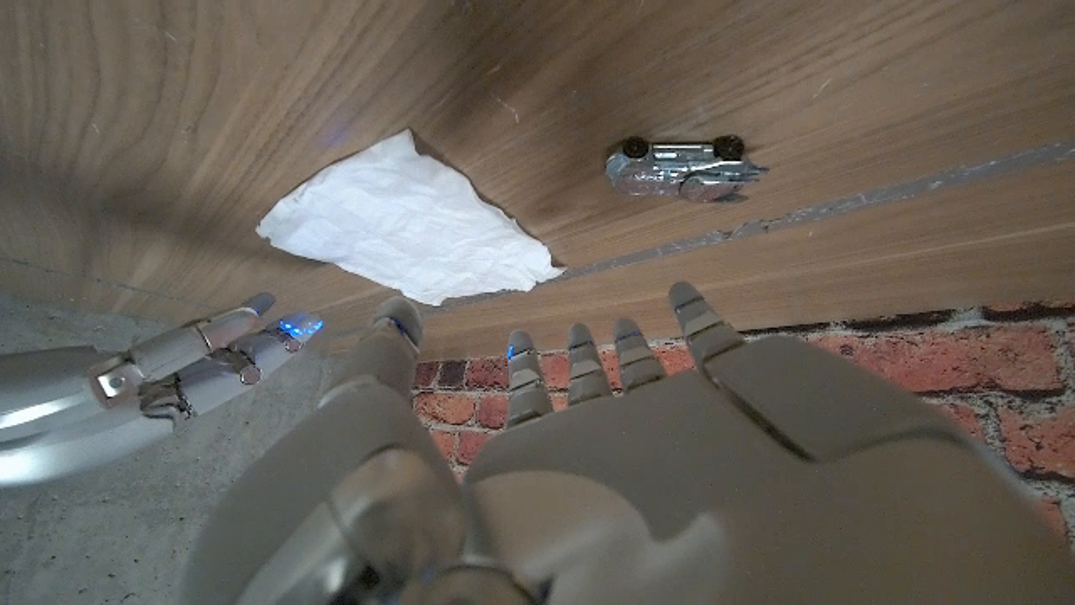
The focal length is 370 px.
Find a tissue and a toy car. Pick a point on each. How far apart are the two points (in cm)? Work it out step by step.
Tissue: at (403, 222), depth ~ 26.7 cm
Toy car: at (682, 165), depth ~ 18.4 cm
Offset across the image ~ 16.5 cm
Depth offset = 26.7 - 18.4 = 8.3 cm
Total distance = sqrt(offset across the image**2 + depth offset**2) = sqrt(16.5**2 + 8.3**2) = 18.5 cm
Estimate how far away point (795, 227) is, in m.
0.25
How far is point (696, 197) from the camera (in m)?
0.20
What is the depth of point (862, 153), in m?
0.19
